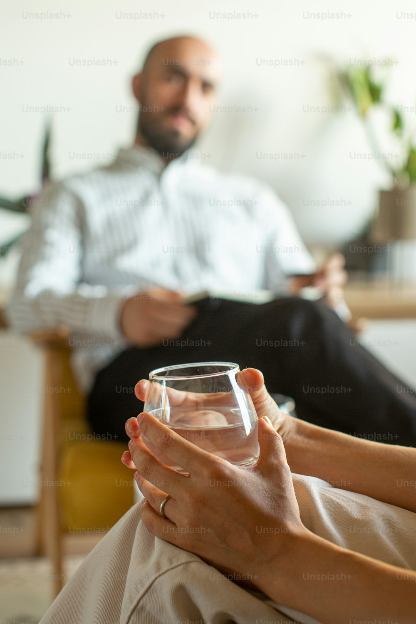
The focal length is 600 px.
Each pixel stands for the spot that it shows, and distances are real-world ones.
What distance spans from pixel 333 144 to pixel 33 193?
4.45 feet

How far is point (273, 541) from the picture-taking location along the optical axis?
22.3 inches

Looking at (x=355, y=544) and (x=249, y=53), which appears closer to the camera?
(x=355, y=544)

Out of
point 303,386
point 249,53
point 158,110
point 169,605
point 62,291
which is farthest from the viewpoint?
point 249,53

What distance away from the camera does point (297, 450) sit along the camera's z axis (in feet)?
2.56

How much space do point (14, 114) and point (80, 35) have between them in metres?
0.42

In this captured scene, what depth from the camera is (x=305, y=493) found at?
644mm

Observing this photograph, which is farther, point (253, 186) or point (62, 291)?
point (253, 186)

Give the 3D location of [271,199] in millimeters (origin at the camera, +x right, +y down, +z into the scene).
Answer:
(254, -450, 2381)

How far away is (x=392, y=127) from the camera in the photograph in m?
2.59

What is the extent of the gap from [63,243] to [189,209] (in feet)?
1.59

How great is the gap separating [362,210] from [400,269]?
33cm

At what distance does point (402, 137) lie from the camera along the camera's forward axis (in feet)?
8.69

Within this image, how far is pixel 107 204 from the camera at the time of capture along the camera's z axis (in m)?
2.05

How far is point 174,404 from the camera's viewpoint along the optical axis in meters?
0.62

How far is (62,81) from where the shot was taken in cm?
246

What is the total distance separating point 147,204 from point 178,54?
0.55 meters

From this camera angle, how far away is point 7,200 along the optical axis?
244 cm

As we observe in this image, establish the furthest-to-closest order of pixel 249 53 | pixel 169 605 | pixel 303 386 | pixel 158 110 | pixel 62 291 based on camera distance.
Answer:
pixel 249 53
pixel 158 110
pixel 62 291
pixel 303 386
pixel 169 605

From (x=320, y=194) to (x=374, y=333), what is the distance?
0.68 metres

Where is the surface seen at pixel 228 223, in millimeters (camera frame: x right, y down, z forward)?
(75, -329, 2215)

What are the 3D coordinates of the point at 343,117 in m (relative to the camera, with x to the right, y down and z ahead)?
(0.62, -0.89, 2.73)

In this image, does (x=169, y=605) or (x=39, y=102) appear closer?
(x=169, y=605)
